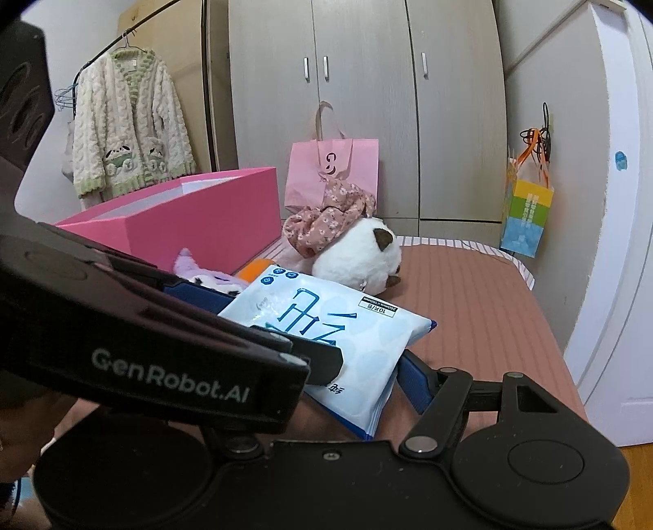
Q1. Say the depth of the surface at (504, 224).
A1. 72.1 centimetres, roughly.

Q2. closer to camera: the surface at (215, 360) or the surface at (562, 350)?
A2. The surface at (215, 360) is closest.

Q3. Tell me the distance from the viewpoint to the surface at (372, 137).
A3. It's 100.5 centimetres away.

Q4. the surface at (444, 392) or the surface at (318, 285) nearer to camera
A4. Looks like the surface at (444, 392).

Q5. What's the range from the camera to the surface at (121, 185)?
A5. It's roughly 91.2 centimetres from the lens.

